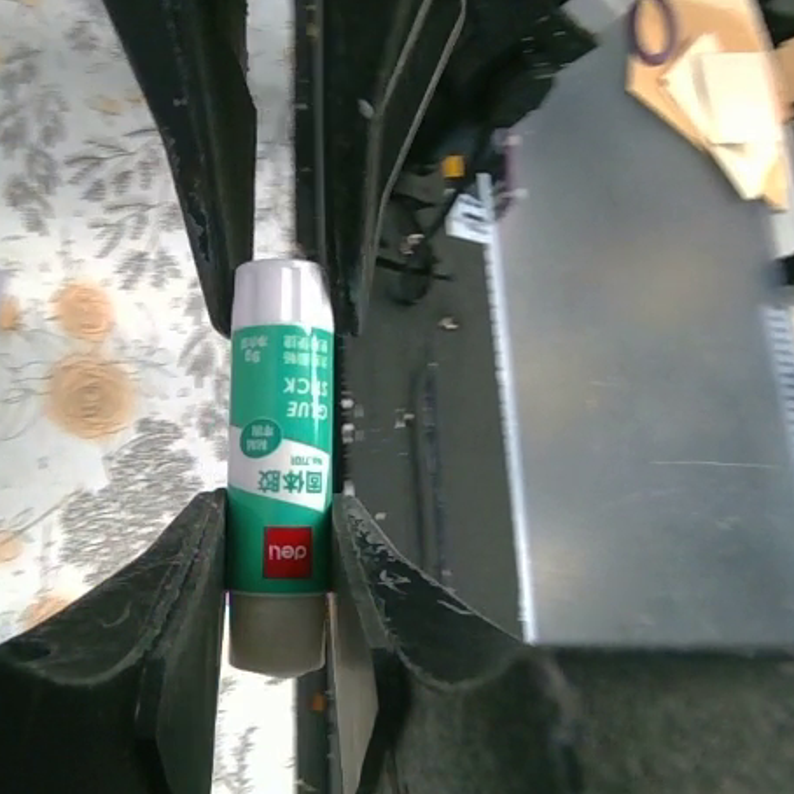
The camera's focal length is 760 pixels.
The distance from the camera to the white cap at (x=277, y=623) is 13cm.
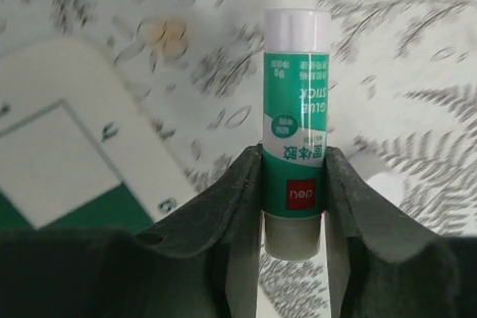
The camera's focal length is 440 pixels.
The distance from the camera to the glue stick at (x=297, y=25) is 12cm.
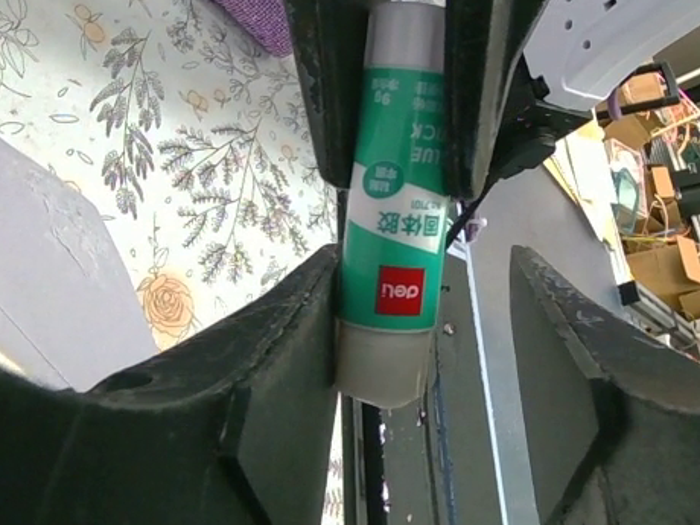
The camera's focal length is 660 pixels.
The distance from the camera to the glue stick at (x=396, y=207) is 12cm.
